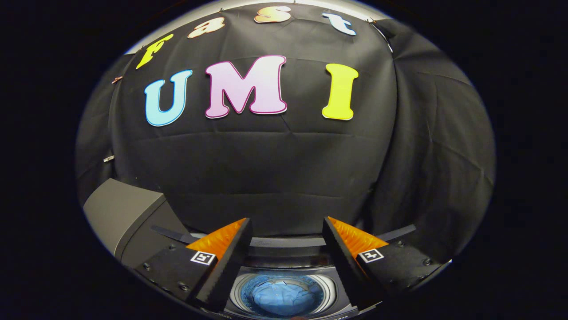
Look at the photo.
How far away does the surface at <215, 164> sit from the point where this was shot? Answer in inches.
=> 24.2 in, roughly.
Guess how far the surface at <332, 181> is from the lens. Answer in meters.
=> Somewhere near 0.680 m.
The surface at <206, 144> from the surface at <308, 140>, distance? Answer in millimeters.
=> I get 451 mm.
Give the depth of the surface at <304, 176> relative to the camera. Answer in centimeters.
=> The depth is 65.9 cm.
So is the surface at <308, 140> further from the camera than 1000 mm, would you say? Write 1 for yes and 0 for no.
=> 0
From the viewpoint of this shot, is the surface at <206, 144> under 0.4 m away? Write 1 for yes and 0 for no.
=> 0
